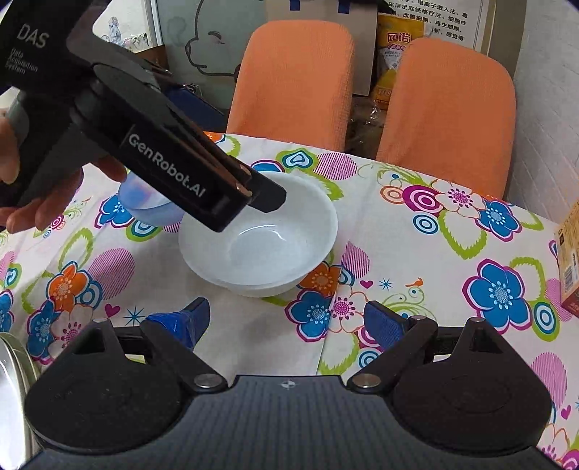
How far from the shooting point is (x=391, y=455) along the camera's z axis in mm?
33

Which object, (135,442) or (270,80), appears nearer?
(135,442)

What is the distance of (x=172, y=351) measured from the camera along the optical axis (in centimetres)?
6.6

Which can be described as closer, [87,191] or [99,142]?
[99,142]

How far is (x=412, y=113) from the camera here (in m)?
0.605

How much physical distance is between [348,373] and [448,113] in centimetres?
69.3

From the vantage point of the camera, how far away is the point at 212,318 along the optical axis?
194mm

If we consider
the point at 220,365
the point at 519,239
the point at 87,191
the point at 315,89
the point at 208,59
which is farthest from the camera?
the point at 208,59

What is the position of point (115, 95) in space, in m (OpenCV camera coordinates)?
(-0.058, -0.047, 0.068)

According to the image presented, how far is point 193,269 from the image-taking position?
0.165 meters

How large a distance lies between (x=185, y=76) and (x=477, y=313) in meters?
1.782

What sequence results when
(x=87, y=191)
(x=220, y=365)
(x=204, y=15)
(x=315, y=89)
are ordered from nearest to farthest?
1. (x=220, y=365)
2. (x=87, y=191)
3. (x=315, y=89)
4. (x=204, y=15)

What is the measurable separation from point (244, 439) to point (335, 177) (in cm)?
29.0

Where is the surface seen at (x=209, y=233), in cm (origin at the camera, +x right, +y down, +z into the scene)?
(-6.7, -0.2, 21.9)

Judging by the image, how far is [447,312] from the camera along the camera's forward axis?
0.187m

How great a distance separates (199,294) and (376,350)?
144 mm

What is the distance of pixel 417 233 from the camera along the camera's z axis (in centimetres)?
24.3

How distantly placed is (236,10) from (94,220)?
1.313 m

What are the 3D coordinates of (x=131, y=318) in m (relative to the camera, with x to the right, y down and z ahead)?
(-0.132, 0.068, 0.191)

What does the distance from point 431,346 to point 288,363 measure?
4.56 inches

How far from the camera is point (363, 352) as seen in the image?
6.81 inches

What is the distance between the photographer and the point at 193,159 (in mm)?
89
